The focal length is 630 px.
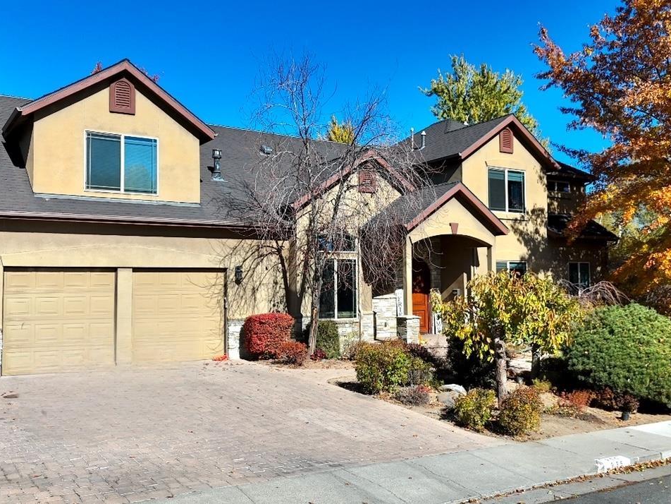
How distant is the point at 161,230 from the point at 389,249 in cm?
563

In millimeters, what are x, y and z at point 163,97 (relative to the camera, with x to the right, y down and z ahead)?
(-4169, -3764, 15470)

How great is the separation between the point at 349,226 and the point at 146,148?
5302 mm

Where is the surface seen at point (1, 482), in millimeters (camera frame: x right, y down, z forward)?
(-3421, 2357, 6569)

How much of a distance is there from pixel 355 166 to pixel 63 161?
6673mm

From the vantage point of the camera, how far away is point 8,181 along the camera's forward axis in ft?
46.5

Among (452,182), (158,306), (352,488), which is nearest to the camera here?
(352,488)

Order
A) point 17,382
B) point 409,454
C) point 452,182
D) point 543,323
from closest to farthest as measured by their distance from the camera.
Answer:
point 409,454 → point 543,323 → point 17,382 → point 452,182

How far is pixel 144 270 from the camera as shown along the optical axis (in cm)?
1488

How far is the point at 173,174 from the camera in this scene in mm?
15739

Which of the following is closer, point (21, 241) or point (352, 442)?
point (352, 442)

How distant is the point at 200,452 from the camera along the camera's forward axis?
7.86 m

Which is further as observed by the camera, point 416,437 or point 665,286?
point 665,286

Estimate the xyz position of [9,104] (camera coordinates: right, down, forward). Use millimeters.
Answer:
(-8564, -3883, 16862)

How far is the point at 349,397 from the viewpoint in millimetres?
11318

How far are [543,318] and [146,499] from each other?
6.67 meters

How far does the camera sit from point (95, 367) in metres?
14.2

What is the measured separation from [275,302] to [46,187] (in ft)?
19.6

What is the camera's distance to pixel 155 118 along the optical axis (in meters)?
15.6

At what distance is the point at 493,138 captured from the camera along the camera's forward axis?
20.5 m

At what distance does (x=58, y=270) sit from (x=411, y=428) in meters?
8.76

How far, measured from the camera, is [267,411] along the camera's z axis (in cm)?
1017
